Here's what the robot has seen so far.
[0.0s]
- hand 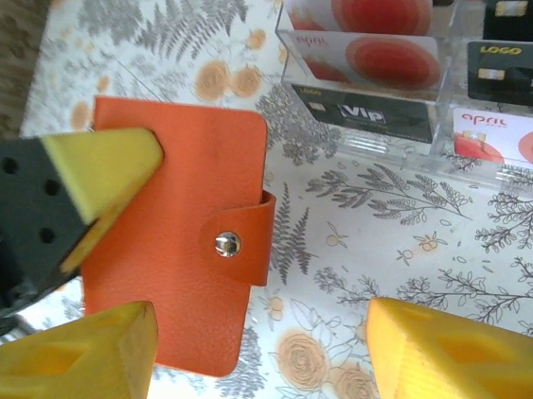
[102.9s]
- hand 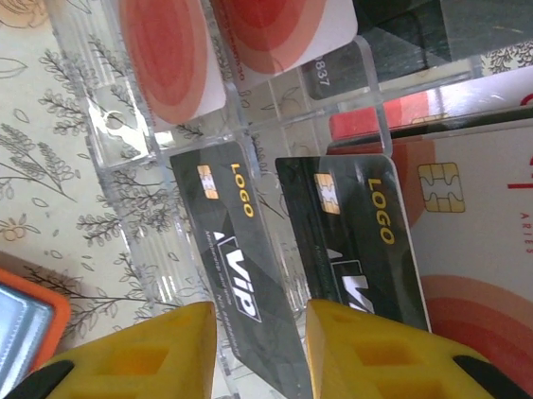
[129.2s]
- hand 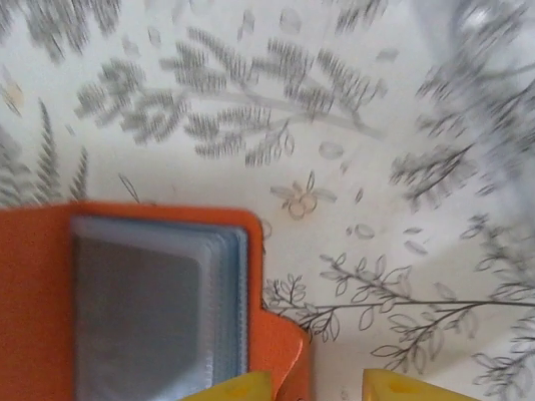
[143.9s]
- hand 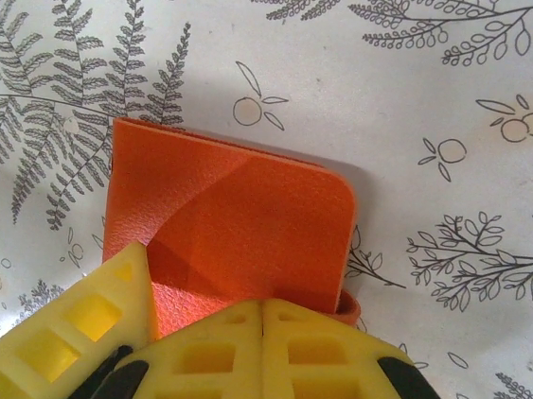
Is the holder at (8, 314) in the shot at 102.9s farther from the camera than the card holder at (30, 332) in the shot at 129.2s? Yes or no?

yes

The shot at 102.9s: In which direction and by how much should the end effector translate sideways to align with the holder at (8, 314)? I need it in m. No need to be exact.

left 0.10

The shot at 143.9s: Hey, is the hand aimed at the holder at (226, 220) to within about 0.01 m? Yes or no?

no

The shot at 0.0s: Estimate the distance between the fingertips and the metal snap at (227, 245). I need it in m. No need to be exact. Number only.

0.05

